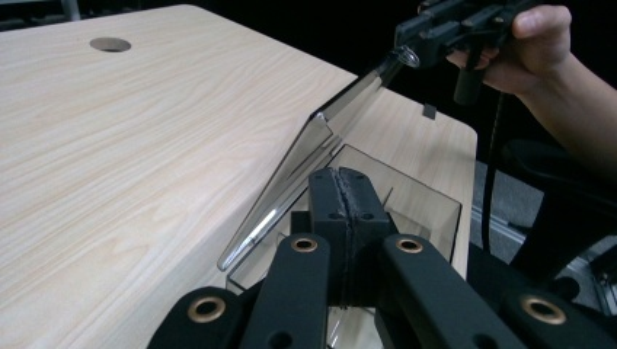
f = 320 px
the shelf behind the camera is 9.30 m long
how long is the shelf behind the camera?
the shelf behind the camera is 9.30 m long.
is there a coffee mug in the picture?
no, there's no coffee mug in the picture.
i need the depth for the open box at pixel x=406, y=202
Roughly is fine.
roughly 0.31m
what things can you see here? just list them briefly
table, clear box with lid, two black grippers, a hand, a cable
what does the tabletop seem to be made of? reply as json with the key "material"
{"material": "wood"}
